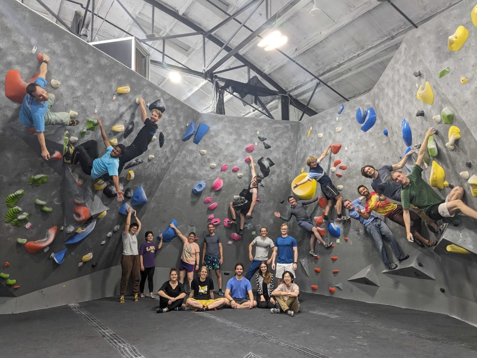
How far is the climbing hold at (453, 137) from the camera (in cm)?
357.4
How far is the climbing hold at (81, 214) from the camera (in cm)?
462.5
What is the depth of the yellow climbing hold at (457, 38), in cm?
324.0
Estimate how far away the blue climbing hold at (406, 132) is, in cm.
441.4
